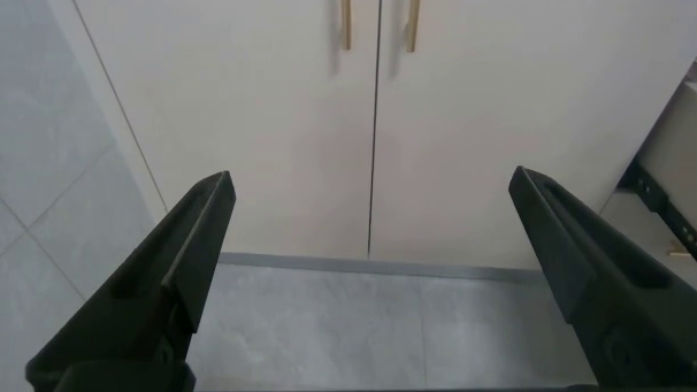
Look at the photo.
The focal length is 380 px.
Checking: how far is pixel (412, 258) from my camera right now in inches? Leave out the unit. 30.3
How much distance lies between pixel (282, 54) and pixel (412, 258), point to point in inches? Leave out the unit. 18.6
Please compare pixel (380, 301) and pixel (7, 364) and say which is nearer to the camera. pixel (7, 364)
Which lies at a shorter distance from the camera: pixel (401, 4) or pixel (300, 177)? pixel (401, 4)
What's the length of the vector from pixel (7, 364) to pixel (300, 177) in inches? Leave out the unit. 18.3
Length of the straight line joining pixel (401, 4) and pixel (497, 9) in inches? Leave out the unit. 4.6
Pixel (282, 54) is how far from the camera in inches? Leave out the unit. 19.9
